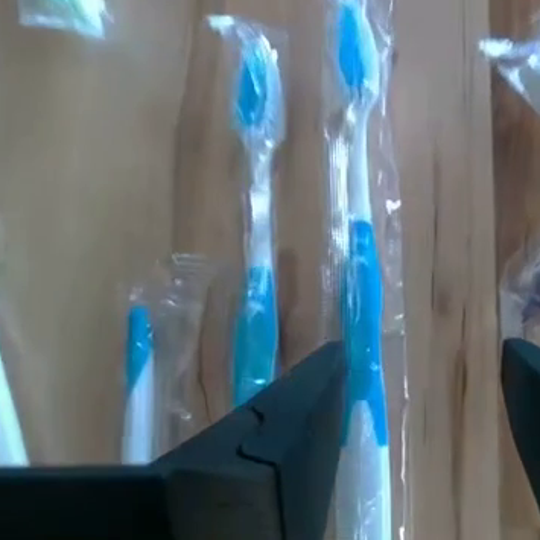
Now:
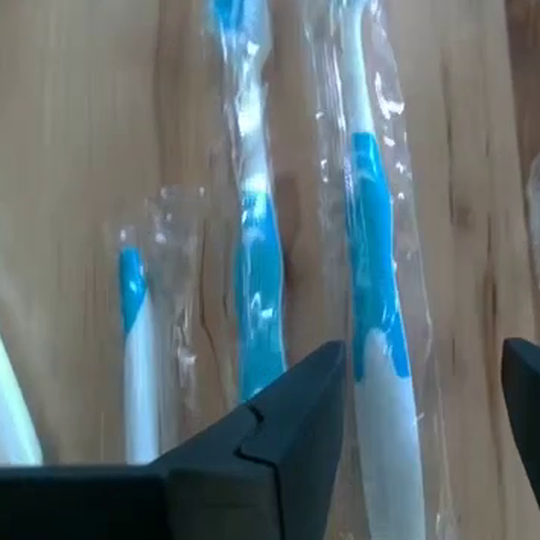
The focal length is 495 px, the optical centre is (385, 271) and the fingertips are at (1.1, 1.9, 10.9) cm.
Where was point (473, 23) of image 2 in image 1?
[464, 133]
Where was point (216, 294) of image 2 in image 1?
[216, 359]
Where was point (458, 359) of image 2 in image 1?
[429, 429]
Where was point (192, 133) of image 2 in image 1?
[206, 207]
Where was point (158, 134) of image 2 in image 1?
[175, 206]
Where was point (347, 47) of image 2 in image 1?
[354, 145]
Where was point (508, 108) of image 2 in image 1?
[489, 211]
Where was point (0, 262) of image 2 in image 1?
[14, 309]
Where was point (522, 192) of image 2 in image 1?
[495, 287]
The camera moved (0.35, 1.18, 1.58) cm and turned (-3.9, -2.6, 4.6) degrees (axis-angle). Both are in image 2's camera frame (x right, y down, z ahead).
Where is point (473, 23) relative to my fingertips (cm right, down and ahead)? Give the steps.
Match in image 1: (464, 133)
Lens distortion: small
With the camera's turn undone = (464, 133) rotated by (3.9, 2.6, -4.6) degrees = (476, 88)
Shift in y = 88 - 23 = 65 px
Pixels from centre = 88 - 271 = -183 px
Depth = (focal length * move down - pixels from centre * move ahead) / shift = (495 * 1.18 - (-183) * 1.58) / 65 = (584.1 - (-289.14)) / 65 = 873.24 / 65 = 13.4 cm
Right of the camera = (x - centre x) * depth / focal length = (473 - 385) * 13.4 / 495 = 2.4 cm
Down from the camera = (y - centre y) * depth / focal length = (23 - 271) * 13.4 / 495 = -6.7 cm
From the fingertips = (right, down, depth) - fingertips = (2.4, -6.7, 13.4) - (1.1, 1.9, 10.9) = (1.3, -8.6, 2.5) cm
Would closing now pinch that exact spot? no
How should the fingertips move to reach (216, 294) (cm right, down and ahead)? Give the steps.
Match in image 1: (216, 359)
Lens distortion: small
With the camera's turn undone = (216, 359) rotated by (3.9, 2.6, -4.6) degrees = (248, 336)
Shift in y = 336 - 294 = 42 px
Pixels from centre = 336 - 271 = 65 px
Depth = (focal length * move down - pixels from centre * move ahead) / shift = (495 * 1.18 - 65 * 1.58) / 42 = (584.1 - 102.7) / 42 = 481.4 / 42 = 11.5 cm
Right of the camera = (x - centre x) * depth / focal length = (216 - 385) * 11.5 / 495 = -3.9 cm
Down from the camera = (y - centre y) * depth / focal length = (294 - 271) * 11.5 / 495 = 0.5 cm
From the fingertips = (right, down, depth) - fingertips = (-3.9, 0.5, 11.5) - (1.1, 1.9, 10.9) = (-5.0, -1.4, 0.6) cm
Would closing now pinch that exact spot? no
